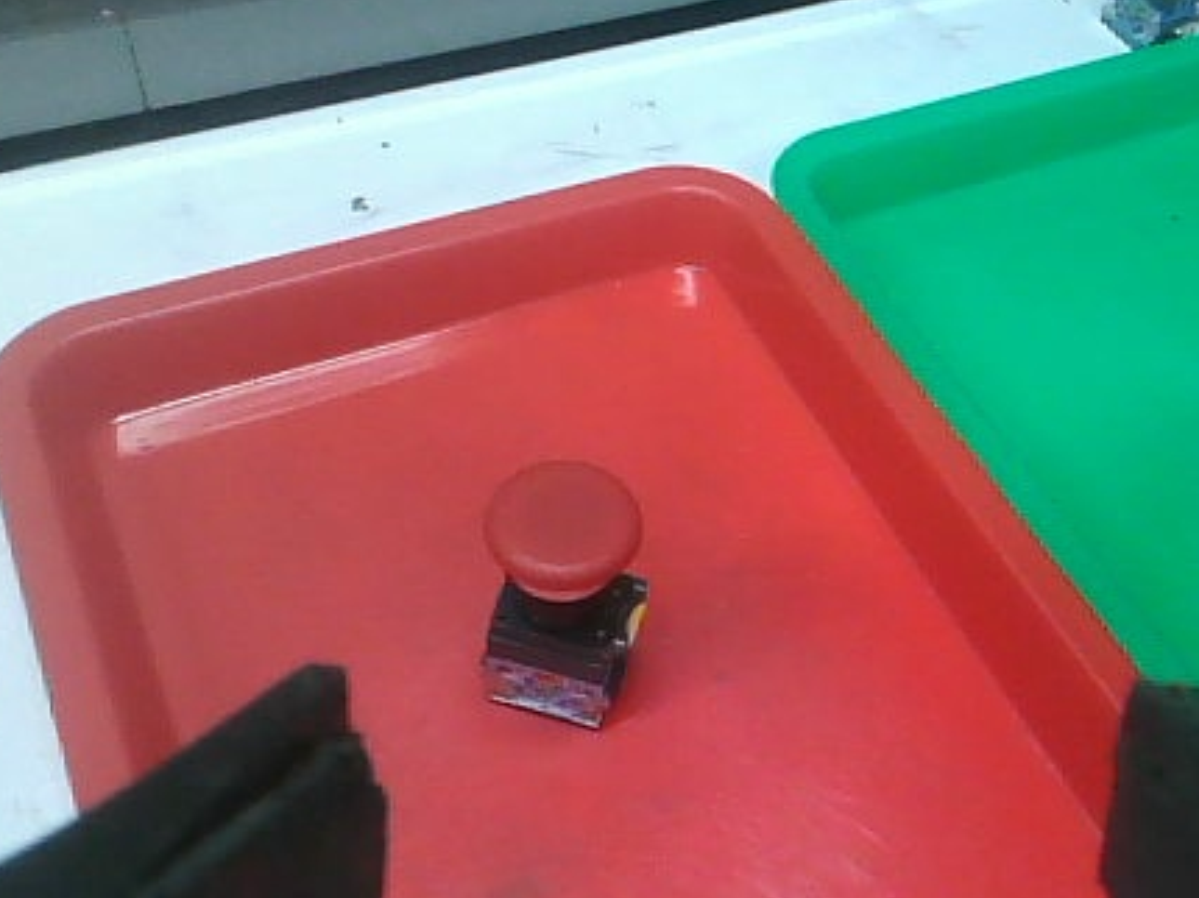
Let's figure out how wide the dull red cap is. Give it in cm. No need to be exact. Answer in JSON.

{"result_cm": 4}

